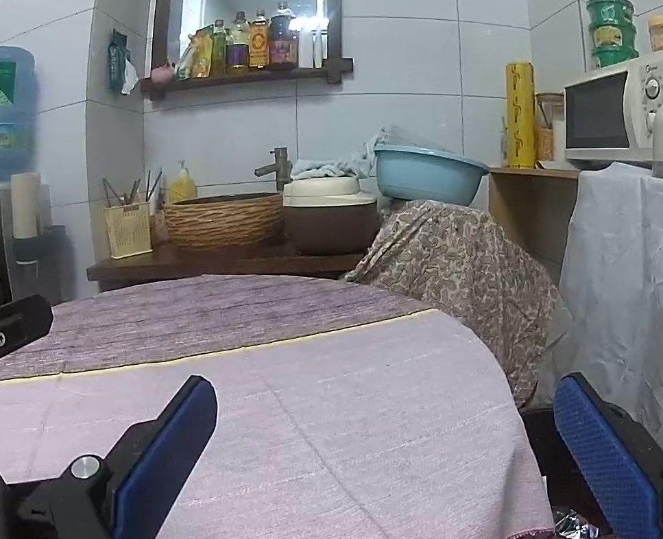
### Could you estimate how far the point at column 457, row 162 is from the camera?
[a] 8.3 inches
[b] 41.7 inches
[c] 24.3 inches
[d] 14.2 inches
[b]

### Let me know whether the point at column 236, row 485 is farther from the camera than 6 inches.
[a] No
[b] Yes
[b]

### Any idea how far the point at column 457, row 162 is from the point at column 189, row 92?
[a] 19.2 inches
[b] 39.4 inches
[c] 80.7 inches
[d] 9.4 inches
[b]

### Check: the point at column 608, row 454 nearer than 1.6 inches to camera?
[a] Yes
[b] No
[b]

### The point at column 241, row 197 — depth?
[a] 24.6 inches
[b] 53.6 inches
[b]

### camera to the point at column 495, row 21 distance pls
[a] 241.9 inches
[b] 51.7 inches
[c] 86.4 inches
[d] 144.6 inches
[b]

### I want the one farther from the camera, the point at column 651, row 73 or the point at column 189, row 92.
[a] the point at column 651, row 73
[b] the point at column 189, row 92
[b]

